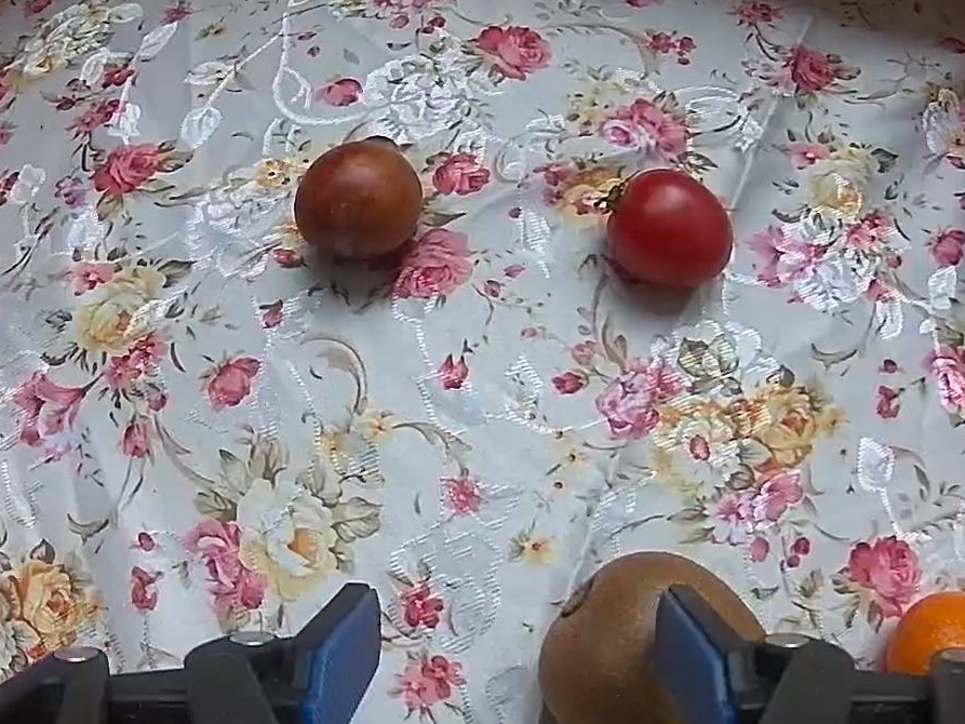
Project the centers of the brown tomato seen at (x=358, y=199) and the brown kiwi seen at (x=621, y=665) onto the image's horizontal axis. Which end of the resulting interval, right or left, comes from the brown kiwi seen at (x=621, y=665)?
right
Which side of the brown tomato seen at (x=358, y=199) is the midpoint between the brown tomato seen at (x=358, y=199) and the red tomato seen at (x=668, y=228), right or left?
right
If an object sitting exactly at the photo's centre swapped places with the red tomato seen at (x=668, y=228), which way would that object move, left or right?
right
